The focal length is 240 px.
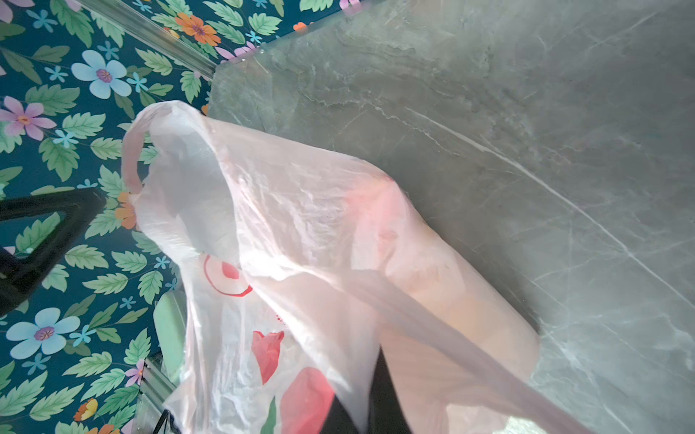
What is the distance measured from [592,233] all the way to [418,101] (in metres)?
0.233

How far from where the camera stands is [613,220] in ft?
0.707

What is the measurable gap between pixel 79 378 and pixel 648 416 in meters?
0.923

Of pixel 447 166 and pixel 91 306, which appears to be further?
pixel 91 306

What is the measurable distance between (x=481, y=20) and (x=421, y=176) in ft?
0.635

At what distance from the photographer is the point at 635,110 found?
21.8 cm

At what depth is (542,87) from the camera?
0.258m

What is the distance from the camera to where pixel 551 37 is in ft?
0.852

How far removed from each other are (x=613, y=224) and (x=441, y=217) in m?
0.149

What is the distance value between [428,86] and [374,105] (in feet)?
0.261

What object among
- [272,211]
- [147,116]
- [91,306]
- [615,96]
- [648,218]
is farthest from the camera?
[91,306]

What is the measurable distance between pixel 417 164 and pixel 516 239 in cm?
13.8

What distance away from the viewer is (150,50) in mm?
586

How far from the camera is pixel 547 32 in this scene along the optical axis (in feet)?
0.860

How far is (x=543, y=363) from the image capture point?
22.6 centimetres

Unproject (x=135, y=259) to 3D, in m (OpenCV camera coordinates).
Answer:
(-0.556, 0.114, 0.592)

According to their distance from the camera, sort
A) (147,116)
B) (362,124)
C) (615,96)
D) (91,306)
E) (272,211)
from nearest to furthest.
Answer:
(272,211) < (147,116) < (615,96) < (362,124) < (91,306)

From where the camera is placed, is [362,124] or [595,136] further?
[362,124]

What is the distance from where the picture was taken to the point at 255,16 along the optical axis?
0.497 meters

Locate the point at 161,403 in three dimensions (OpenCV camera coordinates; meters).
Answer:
(-0.455, 0.410, 0.548)

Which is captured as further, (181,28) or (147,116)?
(181,28)

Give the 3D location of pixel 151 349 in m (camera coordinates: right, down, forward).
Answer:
(-0.548, 0.338, 0.627)

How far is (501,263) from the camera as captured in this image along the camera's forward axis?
0.835 feet
